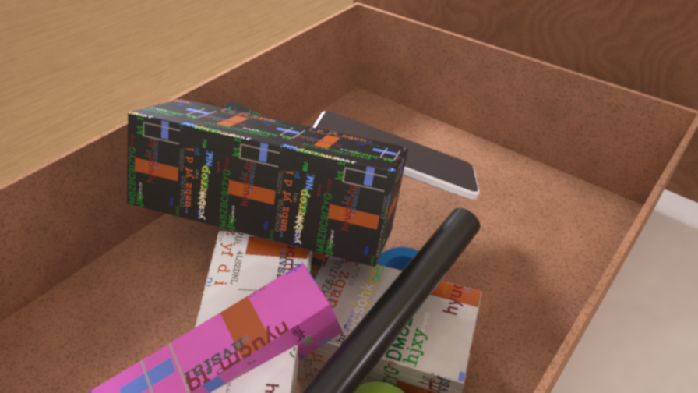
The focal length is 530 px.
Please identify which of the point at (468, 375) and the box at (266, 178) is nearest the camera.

the box at (266, 178)

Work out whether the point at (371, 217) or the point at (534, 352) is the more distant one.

the point at (534, 352)

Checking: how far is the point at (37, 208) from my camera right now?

440 mm

